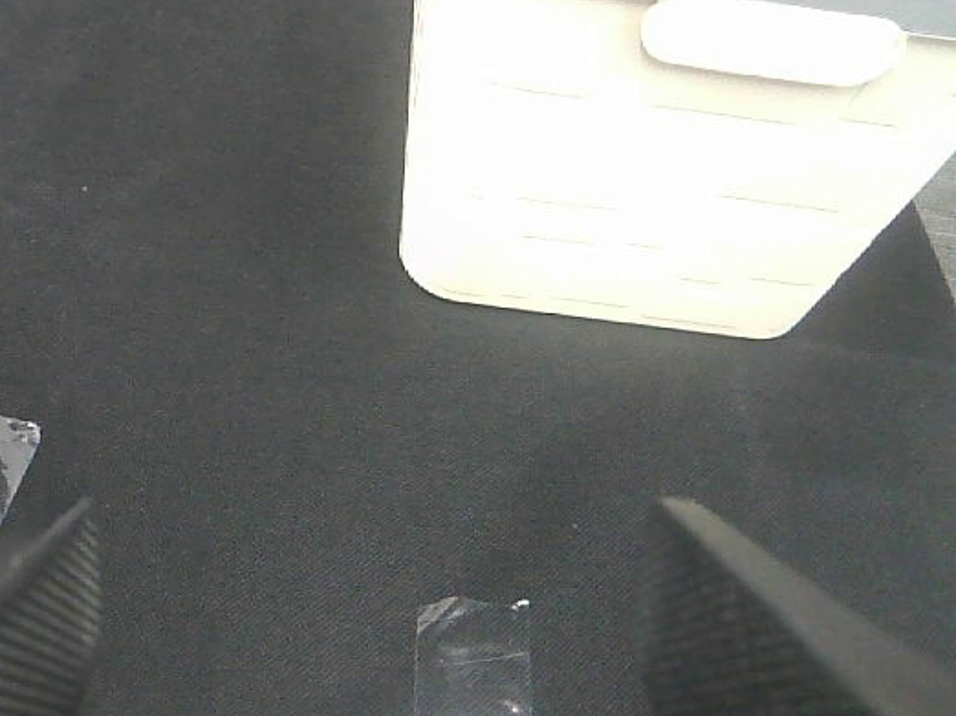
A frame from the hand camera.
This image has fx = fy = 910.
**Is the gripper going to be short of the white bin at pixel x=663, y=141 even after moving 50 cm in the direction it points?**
no

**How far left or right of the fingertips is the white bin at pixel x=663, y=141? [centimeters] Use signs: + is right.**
12.2

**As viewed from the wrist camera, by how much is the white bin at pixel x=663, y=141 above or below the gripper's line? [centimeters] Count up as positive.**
1.1

